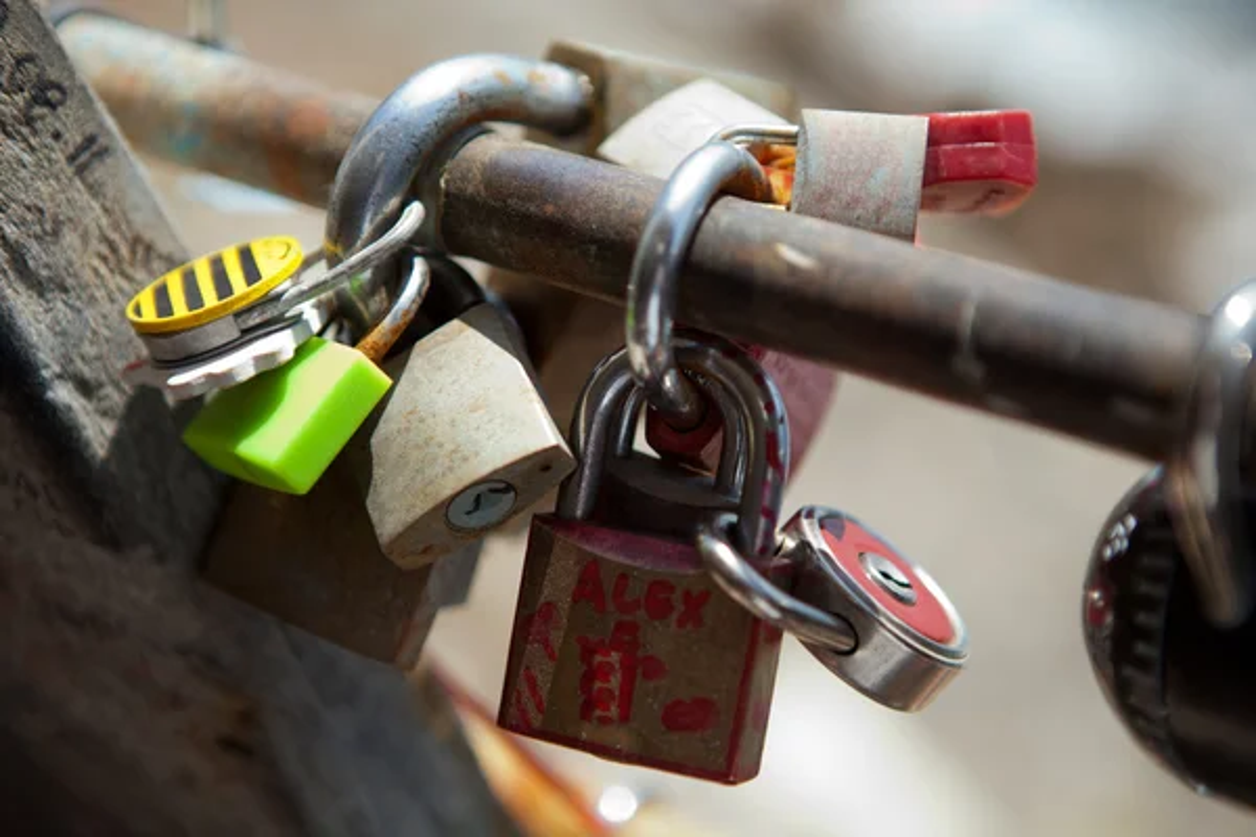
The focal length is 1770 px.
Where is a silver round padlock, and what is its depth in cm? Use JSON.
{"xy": [873, 609], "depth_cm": 28.8}
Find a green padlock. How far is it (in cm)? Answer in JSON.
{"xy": [302, 404], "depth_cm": 29.8}
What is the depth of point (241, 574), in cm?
34.1
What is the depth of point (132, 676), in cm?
37.9
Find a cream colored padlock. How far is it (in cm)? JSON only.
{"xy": [459, 434], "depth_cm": 29.3}
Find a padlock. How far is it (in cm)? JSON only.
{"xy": [649, 597], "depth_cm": 29.2}
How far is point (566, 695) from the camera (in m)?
0.297
